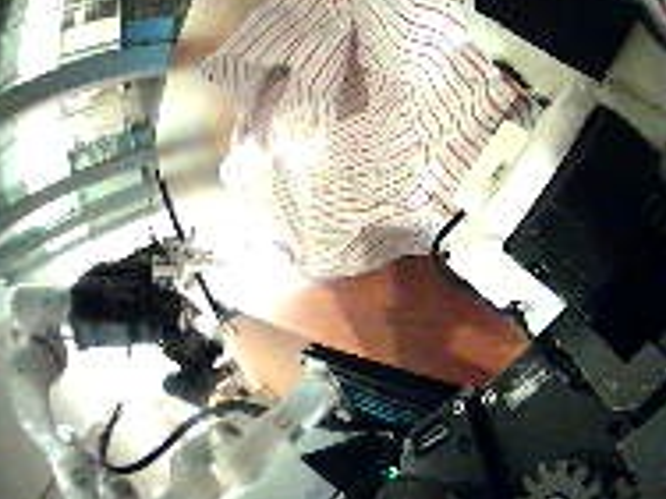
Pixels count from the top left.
is the spot at (320, 348) closer than 100 cm to the camera
Answer:
yes
is the spot at (504, 359) closer than 40 cm to the camera
Answer:
yes
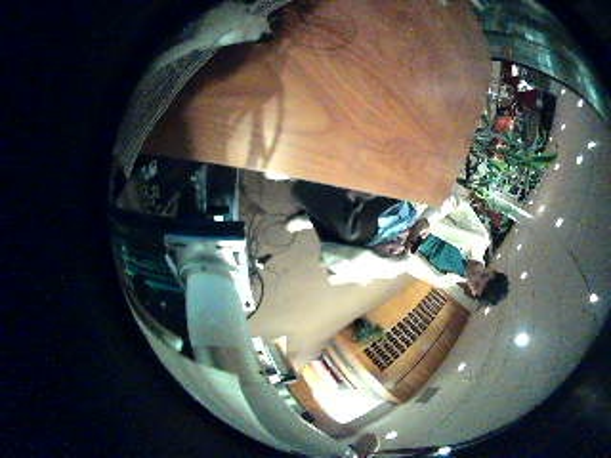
is the spot at (407, 142) closer than 10 cm to the camera
Answer:
no
is the spot at (440, 203) closer than 100 cm to the camera
Answer:
yes
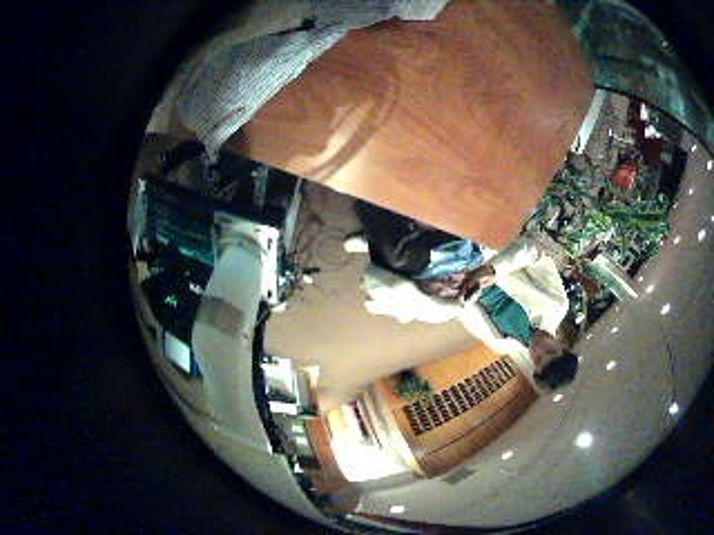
is the spot at (309, 159) closer than 9 cm to the camera
Answer:
no
is the spot at (322, 313) closer than 54 cm to the camera
Answer:
no
